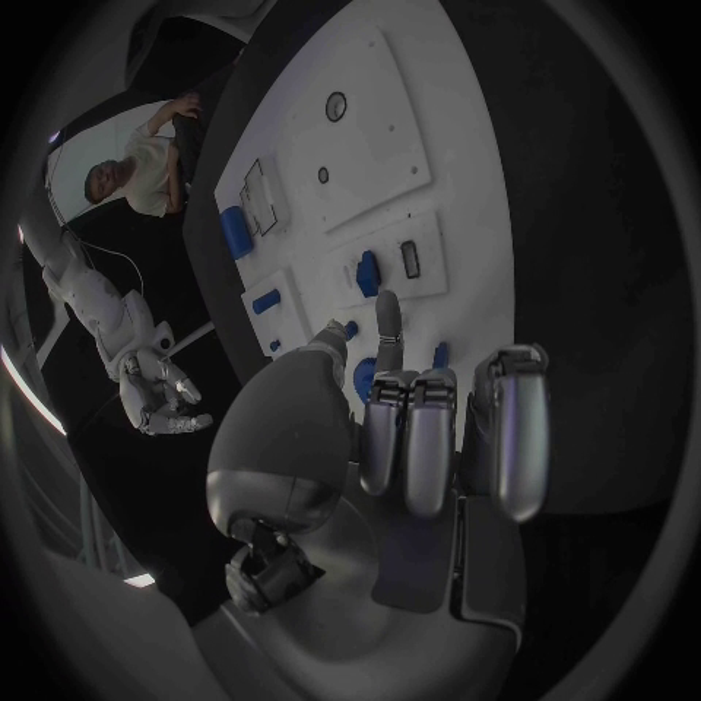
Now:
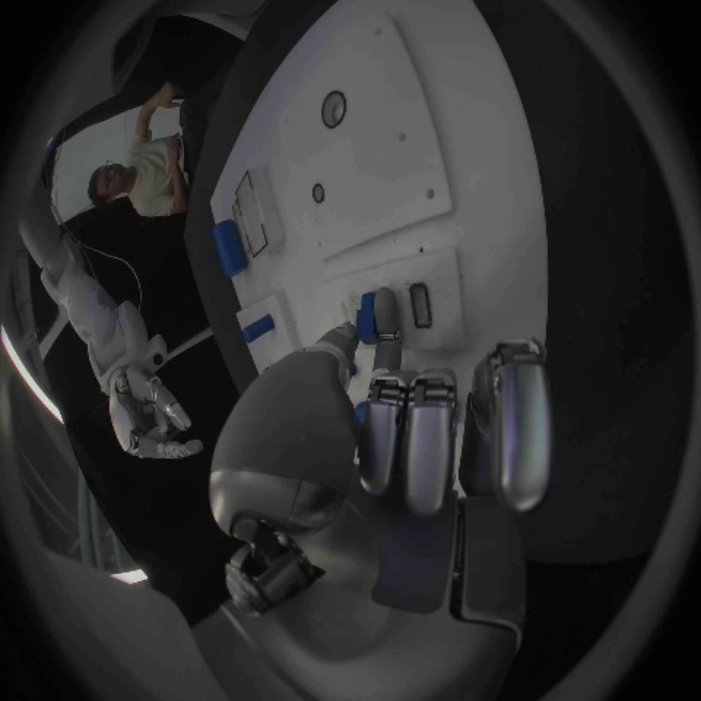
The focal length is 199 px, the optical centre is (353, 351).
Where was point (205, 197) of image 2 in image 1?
[208, 189]
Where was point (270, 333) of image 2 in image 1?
[277, 306]
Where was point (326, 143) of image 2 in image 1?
[329, 134]
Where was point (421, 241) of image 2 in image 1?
[408, 208]
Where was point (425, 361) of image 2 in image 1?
[416, 307]
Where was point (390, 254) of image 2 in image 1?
[384, 222]
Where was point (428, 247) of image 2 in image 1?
[414, 212]
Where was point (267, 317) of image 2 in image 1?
[274, 291]
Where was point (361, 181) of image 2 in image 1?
[359, 164]
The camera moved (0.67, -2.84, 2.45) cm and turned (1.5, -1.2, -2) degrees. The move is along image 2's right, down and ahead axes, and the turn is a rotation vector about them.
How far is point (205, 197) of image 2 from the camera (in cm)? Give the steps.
In image 1: (208, 189)
Lens distortion: too large to triangulate
Depth ≈ 27.5 cm
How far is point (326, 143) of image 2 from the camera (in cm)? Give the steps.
In image 1: (329, 134)
Lens distortion: too large to triangulate
Depth ≈ 11.1 cm
